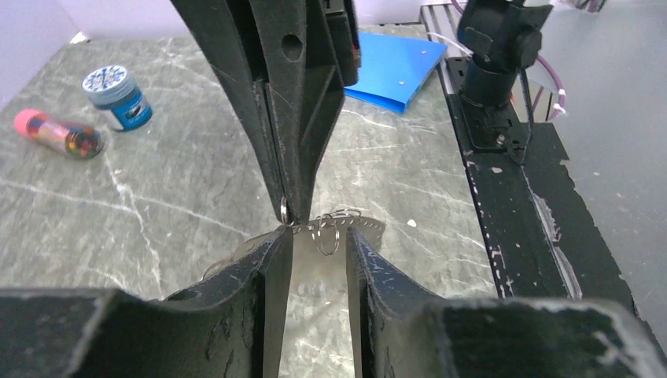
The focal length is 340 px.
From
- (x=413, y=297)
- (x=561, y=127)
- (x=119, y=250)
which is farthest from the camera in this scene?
(x=561, y=127)

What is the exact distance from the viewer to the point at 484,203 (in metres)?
0.382

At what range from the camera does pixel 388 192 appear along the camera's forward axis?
0.400 metres

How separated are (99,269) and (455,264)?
1.240 feet

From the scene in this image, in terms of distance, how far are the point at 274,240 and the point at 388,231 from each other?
10.34 inches

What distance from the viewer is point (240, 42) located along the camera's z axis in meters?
0.129

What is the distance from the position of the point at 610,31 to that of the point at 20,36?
3.303 ft

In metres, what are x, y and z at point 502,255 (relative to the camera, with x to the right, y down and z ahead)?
(0.173, 0.065, 0.344)

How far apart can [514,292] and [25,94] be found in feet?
2.571

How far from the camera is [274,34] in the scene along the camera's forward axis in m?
0.126

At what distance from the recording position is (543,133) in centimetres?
43.4

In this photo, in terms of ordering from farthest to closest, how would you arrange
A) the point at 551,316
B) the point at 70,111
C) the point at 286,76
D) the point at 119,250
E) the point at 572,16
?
the point at 572,16 → the point at 70,111 → the point at 119,250 → the point at 286,76 → the point at 551,316

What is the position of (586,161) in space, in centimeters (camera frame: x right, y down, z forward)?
(30.6, -3.6, 40.5)

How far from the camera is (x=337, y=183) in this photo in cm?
41.4

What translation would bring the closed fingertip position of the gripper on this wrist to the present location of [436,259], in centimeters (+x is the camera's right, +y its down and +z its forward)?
(11.3, 5.2, 19.8)

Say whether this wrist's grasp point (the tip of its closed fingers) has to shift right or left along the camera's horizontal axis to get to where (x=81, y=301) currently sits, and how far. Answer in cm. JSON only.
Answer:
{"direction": "left", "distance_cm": 1.9}

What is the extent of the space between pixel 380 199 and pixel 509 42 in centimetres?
22.2

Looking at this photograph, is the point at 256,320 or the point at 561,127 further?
the point at 561,127

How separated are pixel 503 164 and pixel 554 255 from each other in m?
0.122

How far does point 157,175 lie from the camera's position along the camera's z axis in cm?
44.1

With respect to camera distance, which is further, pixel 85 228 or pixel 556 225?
pixel 85 228

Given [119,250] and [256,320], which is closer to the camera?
[256,320]

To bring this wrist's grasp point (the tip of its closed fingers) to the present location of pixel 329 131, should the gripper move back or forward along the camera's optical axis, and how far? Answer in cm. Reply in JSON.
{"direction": "forward", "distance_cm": 3.3}

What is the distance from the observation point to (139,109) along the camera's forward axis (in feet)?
1.599

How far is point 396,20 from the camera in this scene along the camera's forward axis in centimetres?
66.9

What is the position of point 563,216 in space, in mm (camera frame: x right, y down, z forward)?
(247, 28, 360)

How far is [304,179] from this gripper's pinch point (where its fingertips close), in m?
0.027
